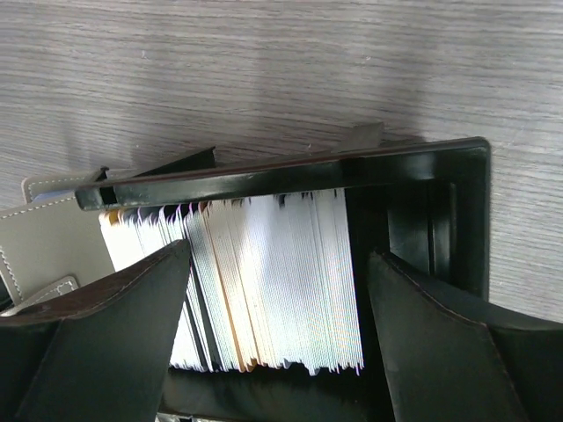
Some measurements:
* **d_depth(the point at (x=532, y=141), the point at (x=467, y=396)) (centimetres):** 7.9
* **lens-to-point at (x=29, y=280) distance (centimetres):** 16.0
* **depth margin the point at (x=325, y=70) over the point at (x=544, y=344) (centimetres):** 11.4
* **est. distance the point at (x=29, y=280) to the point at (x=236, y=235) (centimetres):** 10.5
